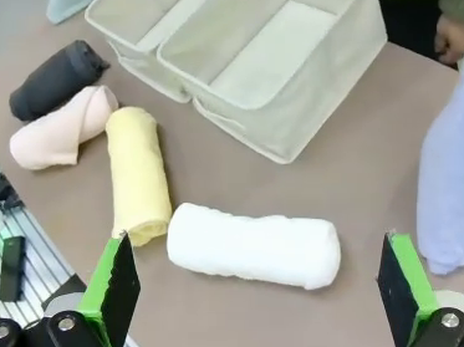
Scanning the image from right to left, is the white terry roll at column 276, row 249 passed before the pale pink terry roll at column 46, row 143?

Yes.

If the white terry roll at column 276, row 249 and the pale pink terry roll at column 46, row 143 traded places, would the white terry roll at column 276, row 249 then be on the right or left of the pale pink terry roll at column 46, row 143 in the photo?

Left.

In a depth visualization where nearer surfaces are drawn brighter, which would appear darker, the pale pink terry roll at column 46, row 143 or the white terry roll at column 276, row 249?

The pale pink terry roll.

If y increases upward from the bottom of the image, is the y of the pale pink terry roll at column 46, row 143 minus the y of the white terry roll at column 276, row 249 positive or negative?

Positive.

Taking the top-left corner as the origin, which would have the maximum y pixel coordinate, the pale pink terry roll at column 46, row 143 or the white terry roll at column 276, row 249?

The white terry roll.

